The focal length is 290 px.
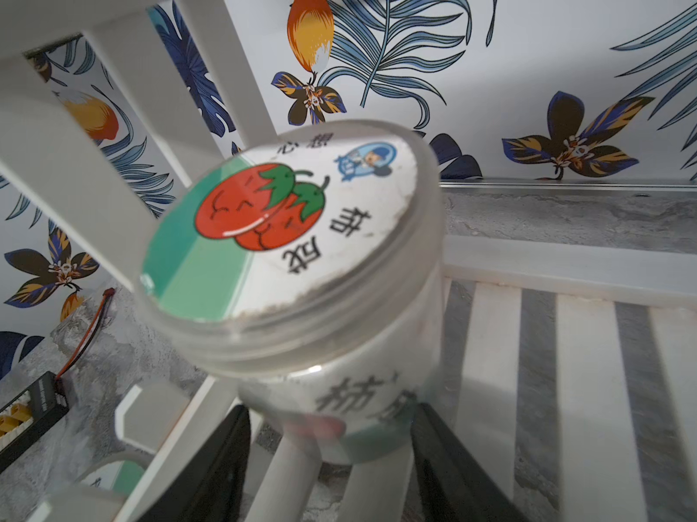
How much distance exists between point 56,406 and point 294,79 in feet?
1.606

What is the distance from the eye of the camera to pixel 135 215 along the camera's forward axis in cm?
9.2

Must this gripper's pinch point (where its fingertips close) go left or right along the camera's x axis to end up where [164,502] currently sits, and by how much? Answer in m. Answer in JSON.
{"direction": "left", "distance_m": 0.033}

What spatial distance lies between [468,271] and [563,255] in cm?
4.0

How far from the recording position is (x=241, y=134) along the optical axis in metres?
0.132

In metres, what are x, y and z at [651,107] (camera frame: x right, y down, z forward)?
(0.314, -0.149, 0.318)

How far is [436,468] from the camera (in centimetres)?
7.7

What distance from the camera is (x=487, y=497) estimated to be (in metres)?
0.062

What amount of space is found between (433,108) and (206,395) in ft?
1.344

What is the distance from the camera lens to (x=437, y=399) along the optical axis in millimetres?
116

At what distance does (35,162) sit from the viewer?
0.228 ft

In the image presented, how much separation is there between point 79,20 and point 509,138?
428 mm

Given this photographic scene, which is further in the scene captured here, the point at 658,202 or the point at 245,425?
the point at 658,202

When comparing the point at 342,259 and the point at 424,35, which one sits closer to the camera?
the point at 342,259

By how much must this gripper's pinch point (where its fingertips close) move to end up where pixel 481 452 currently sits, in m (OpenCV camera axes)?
(0.050, 0.013, 0.008)

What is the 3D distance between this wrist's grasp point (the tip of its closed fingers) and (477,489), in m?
0.045

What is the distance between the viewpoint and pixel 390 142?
8.6 centimetres

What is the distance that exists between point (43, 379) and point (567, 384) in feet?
1.643

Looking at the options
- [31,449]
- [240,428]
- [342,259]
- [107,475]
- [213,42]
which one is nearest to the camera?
[342,259]

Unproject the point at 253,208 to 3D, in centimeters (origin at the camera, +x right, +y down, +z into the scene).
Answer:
(-2.7, -1.4, 8.0)

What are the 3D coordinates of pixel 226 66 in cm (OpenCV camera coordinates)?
(-5.2, -7.6, 11.9)

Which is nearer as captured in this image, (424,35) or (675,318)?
(675,318)

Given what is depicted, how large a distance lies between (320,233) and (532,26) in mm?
382

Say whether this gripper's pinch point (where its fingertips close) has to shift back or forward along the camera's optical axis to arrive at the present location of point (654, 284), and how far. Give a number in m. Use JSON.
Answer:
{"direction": "forward", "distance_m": 0.025}

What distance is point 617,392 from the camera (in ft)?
0.350

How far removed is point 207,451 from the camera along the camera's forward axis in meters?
0.071

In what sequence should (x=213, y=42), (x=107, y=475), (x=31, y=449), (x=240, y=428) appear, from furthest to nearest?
(x=31, y=449), (x=107, y=475), (x=213, y=42), (x=240, y=428)
